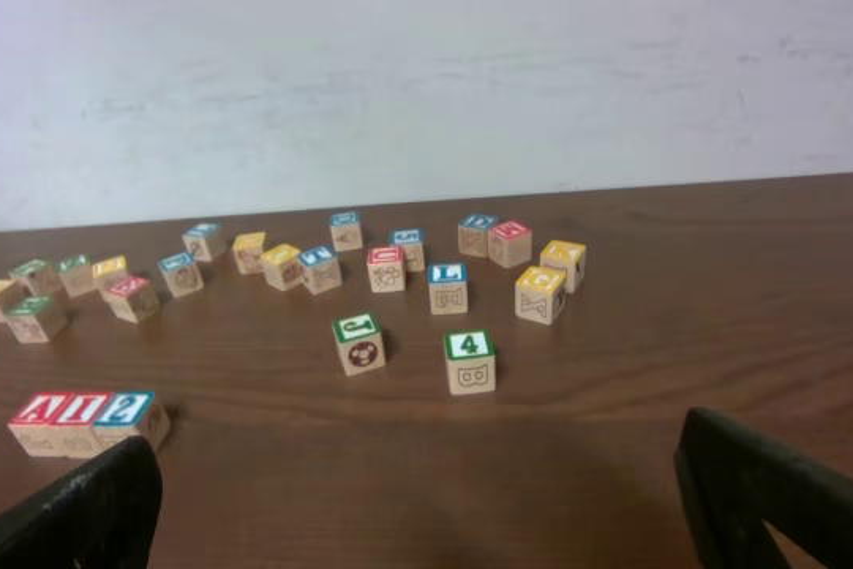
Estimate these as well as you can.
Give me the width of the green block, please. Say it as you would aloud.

Three centimetres.

